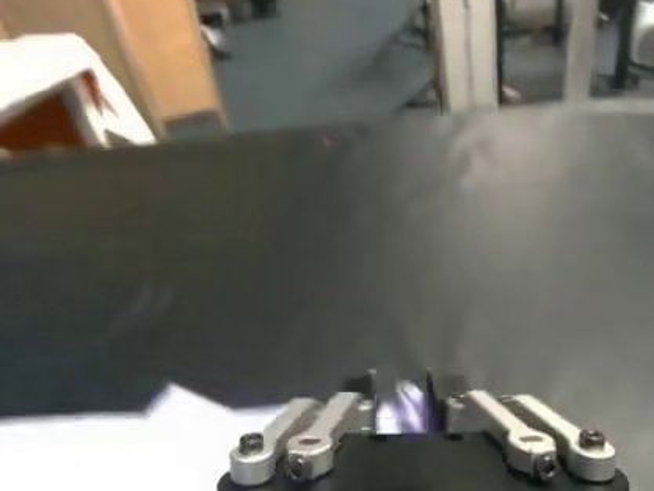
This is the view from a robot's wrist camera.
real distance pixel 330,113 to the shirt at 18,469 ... 2549 mm
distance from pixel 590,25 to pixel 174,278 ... 1249 mm
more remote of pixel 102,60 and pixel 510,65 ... pixel 510,65
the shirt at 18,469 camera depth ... 260 mm
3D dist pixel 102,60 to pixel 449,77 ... 1559 mm
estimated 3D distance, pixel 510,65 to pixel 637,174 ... 2671 mm
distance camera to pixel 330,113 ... 2680 mm
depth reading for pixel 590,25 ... 1203 mm
